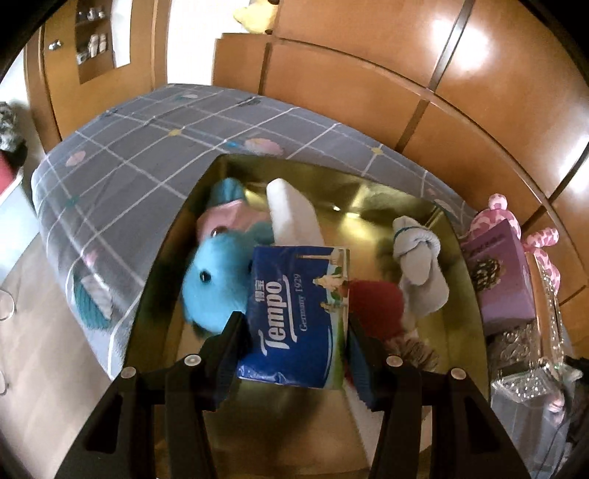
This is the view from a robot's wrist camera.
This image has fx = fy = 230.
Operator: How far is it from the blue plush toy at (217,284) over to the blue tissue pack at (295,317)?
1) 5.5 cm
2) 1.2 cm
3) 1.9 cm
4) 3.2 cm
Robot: 1) 5.5 cm
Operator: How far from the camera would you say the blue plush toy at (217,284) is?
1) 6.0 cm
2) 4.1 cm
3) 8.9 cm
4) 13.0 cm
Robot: 4) 13.0 cm
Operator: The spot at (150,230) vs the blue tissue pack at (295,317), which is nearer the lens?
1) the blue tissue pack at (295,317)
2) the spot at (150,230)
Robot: 1) the blue tissue pack at (295,317)
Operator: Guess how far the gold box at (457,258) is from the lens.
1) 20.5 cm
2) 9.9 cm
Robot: 1) 20.5 cm
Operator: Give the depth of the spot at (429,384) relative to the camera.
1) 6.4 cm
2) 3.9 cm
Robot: 1) 6.4 cm
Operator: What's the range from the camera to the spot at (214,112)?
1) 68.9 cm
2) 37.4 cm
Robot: 2) 37.4 cm
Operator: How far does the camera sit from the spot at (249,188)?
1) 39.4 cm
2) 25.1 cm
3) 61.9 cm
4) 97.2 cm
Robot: 2) 25.1 cm
